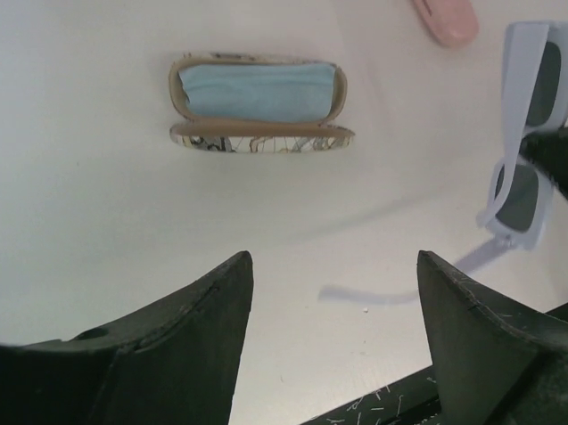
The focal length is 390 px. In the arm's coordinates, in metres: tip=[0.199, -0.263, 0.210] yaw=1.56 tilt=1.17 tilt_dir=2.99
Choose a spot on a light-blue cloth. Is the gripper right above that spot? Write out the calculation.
Light-blue cloth: at (254, 93)
Spot straight below the gripper: (263, 295)
Gap right in the image ≈ -0.019 m
Gap up in the image ≈ 0.179 m
Image right, in the arm's axes = (cos(yaw), sin(yaw)) = (cos(1.56), sin(1.56)) = (0.011, 1.000)
Image up, in the arm's axes = (-sin(yaw), cos(yaw)) = (-1.000, 0.011)
Move = gap right × image right + gap up × image up = -0.019 × (0.011, 1.000) + 0.179 × (-1.000, 0.011) = (-0.179, -0.017) m
Goal = tip + move = (0.199, -0.263) + (-0.179, -0.017) = (0.020, -0.280) m
Length of the move = √((-0.179)² + (-0.017)²) = 0.180 m
Lined up (within 0.02 m)? 0.180 ≥ 0.02, so no
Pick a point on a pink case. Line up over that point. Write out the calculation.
Pink case: at (454, 21)
Spot straight below the gripper: (263, 295)
Gap right in the image ≈ 0.200 m
Gap up in the image ≈ 0.310 m
Image right, in the arm's axes = (cos(yaw), sin(yaw)) = (cos(1.56), sin(1.56)) = (0.011, 1.000)
Image up, in the arm's axes = (-sin(yaw), cos(yaw)) = (-1.000, 0.011)
Move = gap right × image right + gap up × image up = 0.200 × (0.011, 1.000) + 0.310 × (-1.000, 0.011) = (-0.308, 0.203) m
Goal = tip + move = (0.199, -0.263) + (-0.308, 0.203) = (-0.109, -0.060) m
Length of the move = √((-0.308)² + 0.203²) = 0.369 m
Lined up before moving (within 0.02 m)? 0.369 ≥ 0.02, so no
